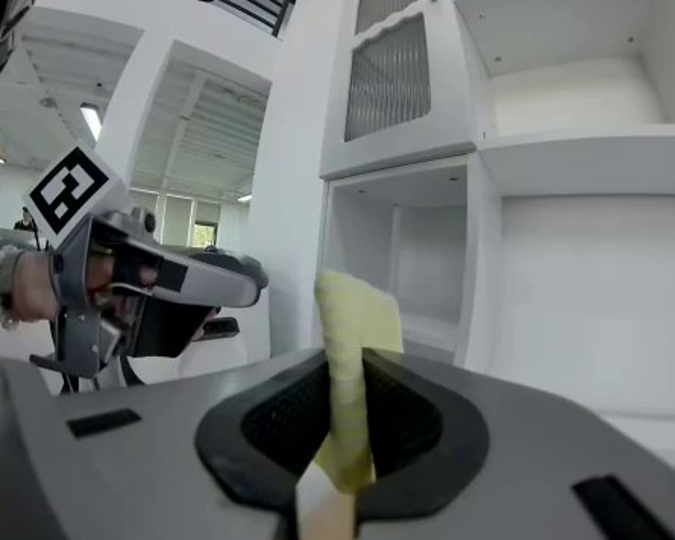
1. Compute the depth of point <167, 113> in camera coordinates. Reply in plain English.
Roughly 1.91m.
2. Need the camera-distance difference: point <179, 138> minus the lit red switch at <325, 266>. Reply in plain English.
I'd need a view that shows the lit red switch, and this one doesn't.
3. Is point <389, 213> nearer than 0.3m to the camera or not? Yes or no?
no
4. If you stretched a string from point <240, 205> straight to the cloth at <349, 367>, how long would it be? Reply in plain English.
It comes to 6.98m.
